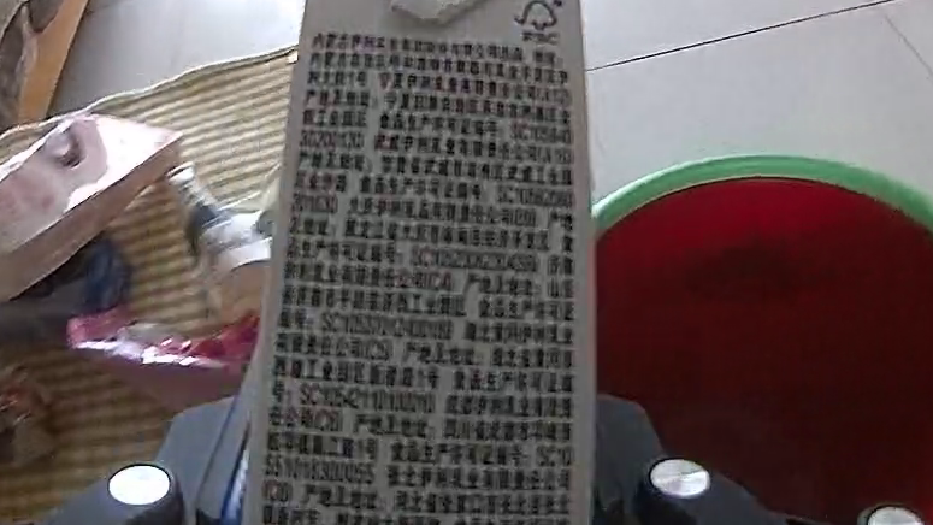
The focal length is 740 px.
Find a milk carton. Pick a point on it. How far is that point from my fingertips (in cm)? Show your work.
Where the fingertips would meet: at (415, 359), depth ≈ 12.9 cm
Milk carton: at (427, 365), depth ≈ 7.6 cm
Forward = object depth − fingertip depth = 7.6 − 12.9 = -5.3 cm
Right of the fingertips ≈ 0.1 cm
Down from the fingertips ≈ -1.4 cm
Straight-line distance = √(forward² + right² + down²) = √((-5.3)² + 0.1² + (-1.4)²) = 5.5 cm
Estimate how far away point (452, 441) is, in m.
0.07
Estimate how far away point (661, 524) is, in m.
0.07
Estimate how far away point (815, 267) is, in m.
0.38
